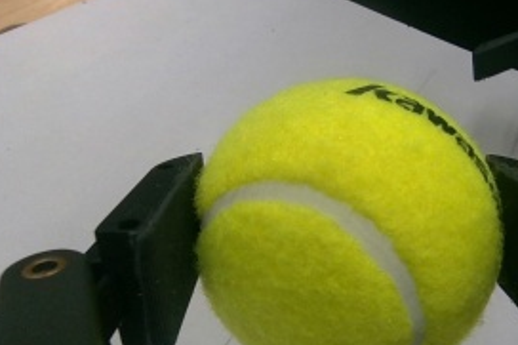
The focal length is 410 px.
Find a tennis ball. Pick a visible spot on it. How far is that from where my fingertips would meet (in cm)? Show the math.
Where the fingertips would meet: pixel (334, 201), depth: about 10.8 cm
Tennis ball: pixel (347, 244), depth: about 7.2 cm
Ahead = object depth - fingertip depth = 7.2 - 10.8 = -3.6 cm
Right of the fingertips: about 0.1 cm
Down from the fingertips: about 0.9 cm
Straight-line distance = sqrt(ahead^2 + right^2 + down^2) = sqrt((-3.6)^2 + 0.1^2 + 0.9^2) = 3.7 cm
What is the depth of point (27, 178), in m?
0.247
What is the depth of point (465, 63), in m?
0.419
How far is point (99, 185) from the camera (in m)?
0.253
